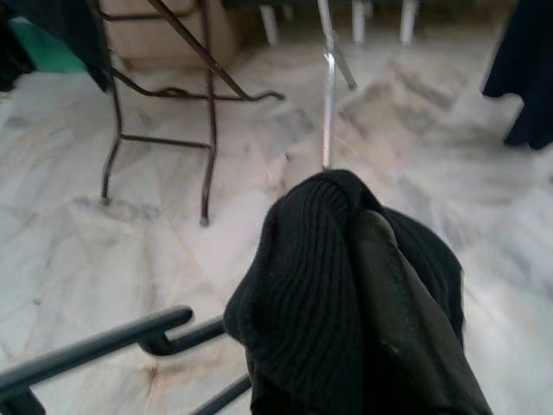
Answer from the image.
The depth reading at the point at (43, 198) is 124.7 centimeters.
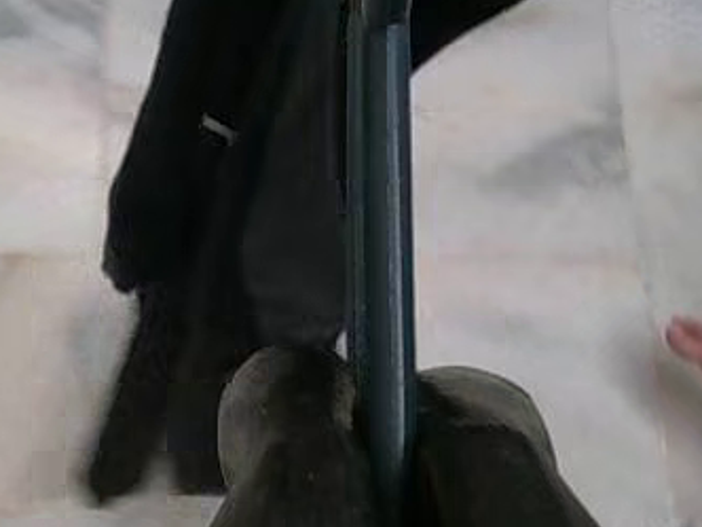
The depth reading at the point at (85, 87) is 91.7 centimeters.
